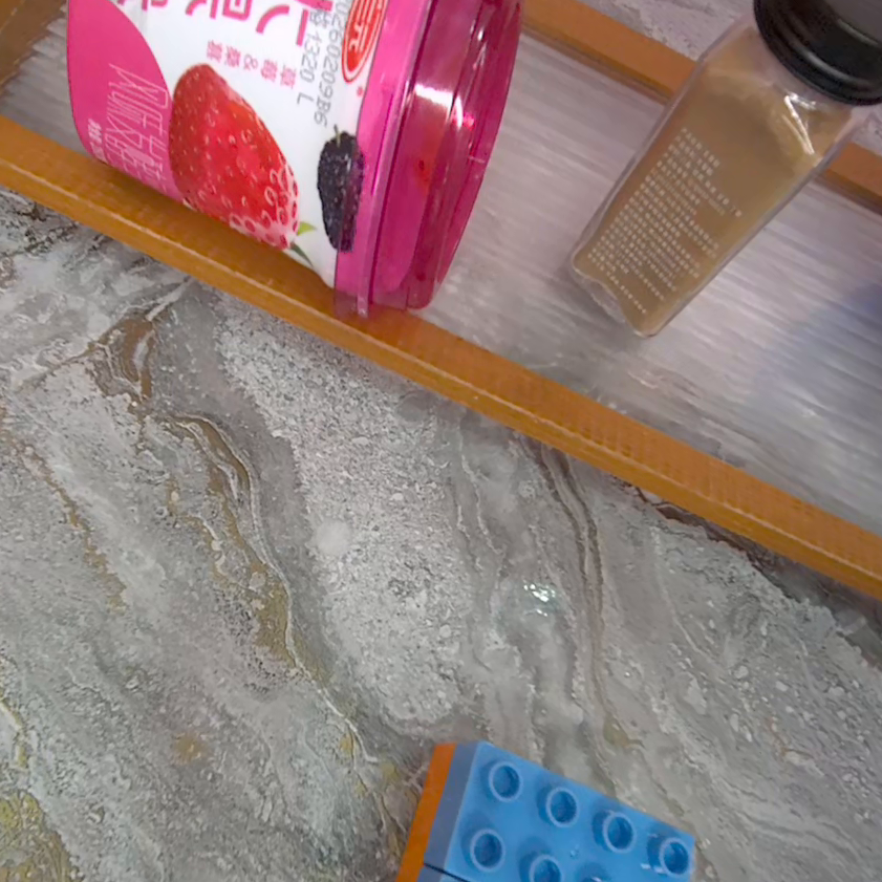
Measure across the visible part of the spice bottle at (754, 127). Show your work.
Actual span ≈ 4.0 cm
Endpoints: (692, 77), (813, 174)
Apparent span = √((813 − 692)² + (174 − 77)²) = 155 px
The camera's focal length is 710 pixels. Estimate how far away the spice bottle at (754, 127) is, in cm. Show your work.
Depth = focal length × actual span / apparent span = 710 × 4.0 / 155 = 18.3 cm
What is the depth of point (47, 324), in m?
0.234
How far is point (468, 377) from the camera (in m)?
0.230
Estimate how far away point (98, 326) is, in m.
0.237
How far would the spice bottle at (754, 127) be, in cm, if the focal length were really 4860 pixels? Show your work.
Depth = focal length × actual span / apparent span = 4860 × 4.0 / 155 = 125.4 cm
